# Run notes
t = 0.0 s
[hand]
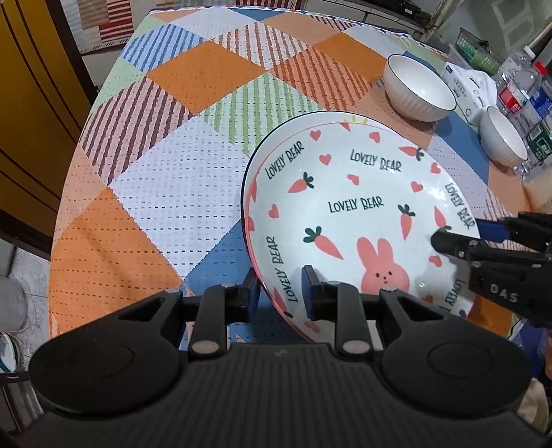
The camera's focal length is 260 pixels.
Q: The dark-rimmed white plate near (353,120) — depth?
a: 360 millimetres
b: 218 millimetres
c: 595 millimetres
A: b
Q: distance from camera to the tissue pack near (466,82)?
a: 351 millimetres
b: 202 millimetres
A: a
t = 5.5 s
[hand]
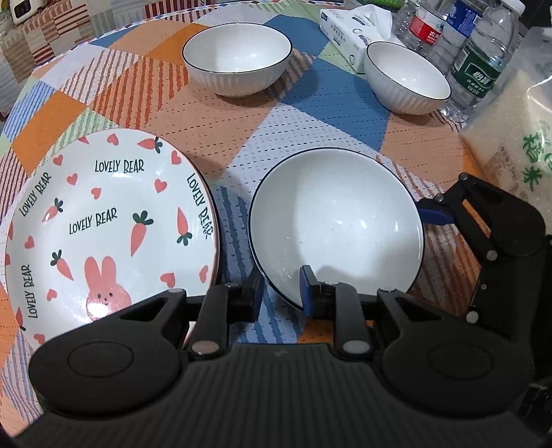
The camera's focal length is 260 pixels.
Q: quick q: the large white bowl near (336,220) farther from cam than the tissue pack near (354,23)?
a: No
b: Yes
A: a
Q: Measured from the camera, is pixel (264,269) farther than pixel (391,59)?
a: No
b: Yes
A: a
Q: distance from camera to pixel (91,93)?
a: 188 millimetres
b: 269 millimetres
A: b
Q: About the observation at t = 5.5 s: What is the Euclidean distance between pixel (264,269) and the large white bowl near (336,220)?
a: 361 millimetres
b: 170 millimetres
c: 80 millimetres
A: c
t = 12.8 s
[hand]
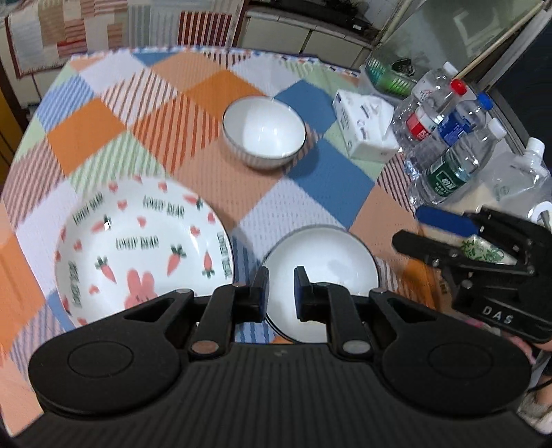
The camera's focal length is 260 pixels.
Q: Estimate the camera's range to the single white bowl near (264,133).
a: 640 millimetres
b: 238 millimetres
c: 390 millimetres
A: c
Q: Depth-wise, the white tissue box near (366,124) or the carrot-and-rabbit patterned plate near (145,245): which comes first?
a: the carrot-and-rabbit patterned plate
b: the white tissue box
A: a
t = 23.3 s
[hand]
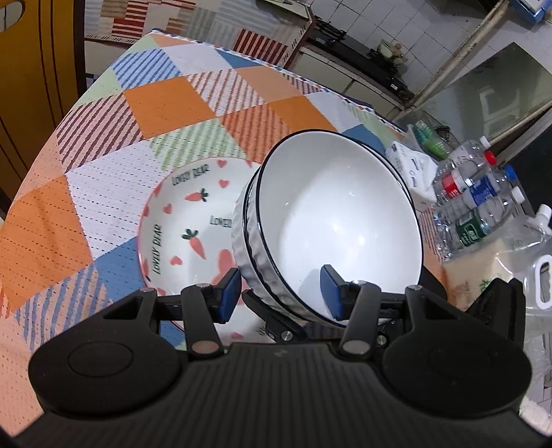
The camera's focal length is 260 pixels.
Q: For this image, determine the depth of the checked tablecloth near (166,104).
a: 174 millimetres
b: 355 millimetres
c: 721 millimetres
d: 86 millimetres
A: b
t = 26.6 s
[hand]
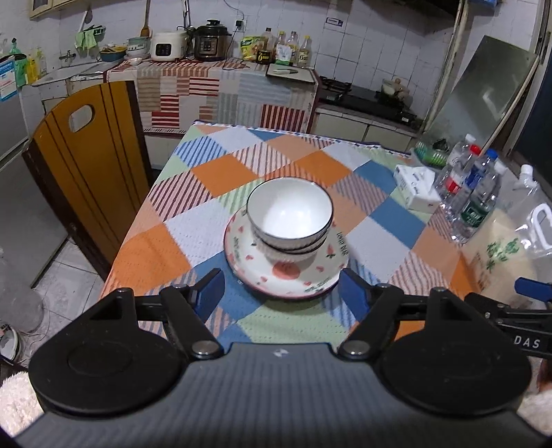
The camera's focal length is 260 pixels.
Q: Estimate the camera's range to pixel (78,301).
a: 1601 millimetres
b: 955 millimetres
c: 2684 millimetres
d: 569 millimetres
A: b
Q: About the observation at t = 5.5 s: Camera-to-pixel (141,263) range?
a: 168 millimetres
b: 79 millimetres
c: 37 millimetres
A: a
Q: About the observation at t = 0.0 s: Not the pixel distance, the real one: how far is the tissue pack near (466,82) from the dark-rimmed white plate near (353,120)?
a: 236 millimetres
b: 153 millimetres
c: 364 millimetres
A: c
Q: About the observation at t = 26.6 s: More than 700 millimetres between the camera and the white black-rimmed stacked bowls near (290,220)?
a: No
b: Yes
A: a
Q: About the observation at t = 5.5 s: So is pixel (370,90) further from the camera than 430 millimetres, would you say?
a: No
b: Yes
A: a
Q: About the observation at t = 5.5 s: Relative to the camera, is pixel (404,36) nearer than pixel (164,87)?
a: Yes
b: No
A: b
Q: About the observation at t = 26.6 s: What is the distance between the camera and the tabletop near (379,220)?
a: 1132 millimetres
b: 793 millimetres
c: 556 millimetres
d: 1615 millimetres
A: c
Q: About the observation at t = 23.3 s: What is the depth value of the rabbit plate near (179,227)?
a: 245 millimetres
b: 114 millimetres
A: a
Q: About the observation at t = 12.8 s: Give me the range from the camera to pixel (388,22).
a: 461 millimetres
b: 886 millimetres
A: b
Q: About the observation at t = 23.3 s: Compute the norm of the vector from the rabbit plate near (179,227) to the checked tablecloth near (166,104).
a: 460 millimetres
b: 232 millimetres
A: b
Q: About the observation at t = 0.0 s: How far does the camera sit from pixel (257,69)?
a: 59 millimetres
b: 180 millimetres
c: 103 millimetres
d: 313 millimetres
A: d
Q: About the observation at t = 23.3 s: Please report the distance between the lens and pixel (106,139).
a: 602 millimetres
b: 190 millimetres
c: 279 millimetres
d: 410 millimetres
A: c
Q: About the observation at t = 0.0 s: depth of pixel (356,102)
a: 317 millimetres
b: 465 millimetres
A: a
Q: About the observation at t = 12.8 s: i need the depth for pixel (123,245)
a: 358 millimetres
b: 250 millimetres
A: b
